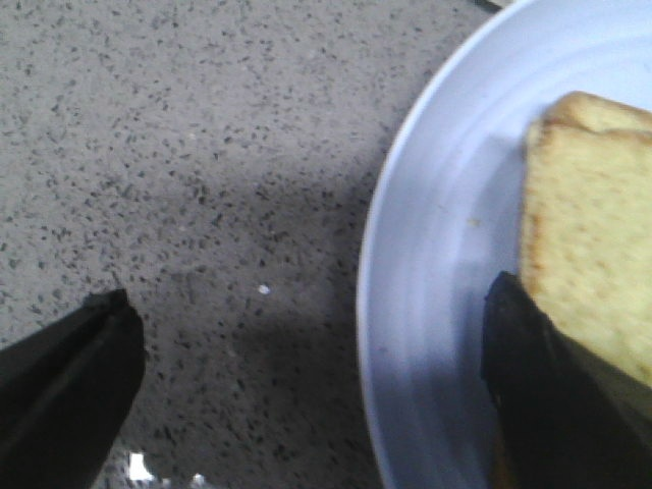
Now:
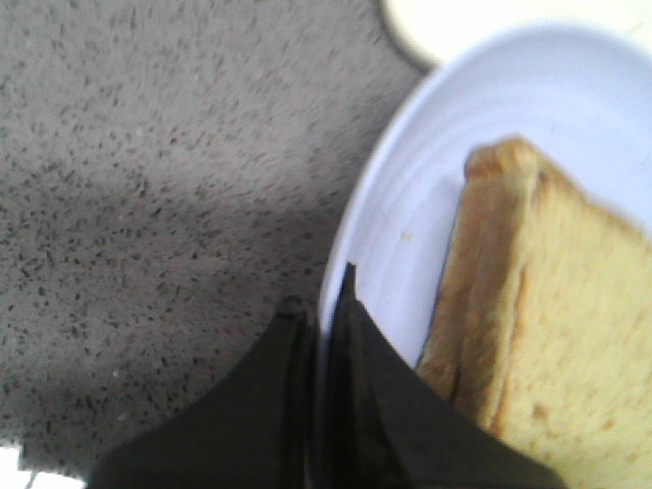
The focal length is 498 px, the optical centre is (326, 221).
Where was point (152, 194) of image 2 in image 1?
[211, 199]
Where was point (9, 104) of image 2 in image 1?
[64, 124]
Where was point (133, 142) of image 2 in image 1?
[187, 146]
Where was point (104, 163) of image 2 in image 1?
[160, 173]
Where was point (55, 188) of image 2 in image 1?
[115, 205]
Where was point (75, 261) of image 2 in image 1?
[141, 279]
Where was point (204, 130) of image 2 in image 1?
[258, 124]
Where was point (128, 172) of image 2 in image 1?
[185, 179]
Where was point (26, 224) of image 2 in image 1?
[91, 245]
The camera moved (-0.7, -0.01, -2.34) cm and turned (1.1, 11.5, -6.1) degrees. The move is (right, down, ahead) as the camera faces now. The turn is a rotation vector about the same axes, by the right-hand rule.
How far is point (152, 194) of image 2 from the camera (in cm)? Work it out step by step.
Same point in image 1: (211, 199)
Lens distortion: small
Without the rotation = (211, 199) rotated by (-1.1, -11.5, 6.1) degrees = (102, 189)
Shift in x = 102 - 152 = -50 px
Pixels from centre = 102 - 326 = -224 px
Depth = (focal length * move right - pixels from centre * move ahead) / shift = (498 * (-0.7) - (-224) * (-2.34)) / (-50) = (-348.6 - 524.16) / (-50) = -872.76 / (-50) = 17.5 cm
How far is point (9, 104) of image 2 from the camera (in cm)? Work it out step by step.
Same point in image 1: (64, 124)
Lens distortion: small
Without the rotation = (64, 124) rotated by (-1.1, -11.5, 6.1) degrees = (-65, 84)
Shift in x = -65 - 9 = -74 px
Pixels from centre = -65 - 326 = -391 px
Depth = (focal length * move right - pixels from centre * move ahead) / shift = (498 * (-0.7) - (-391) * (-2.34)) / (-74) = (-348.6 - 914.94) / (-74) = -1263.54 / (-74) = 17.1 cm
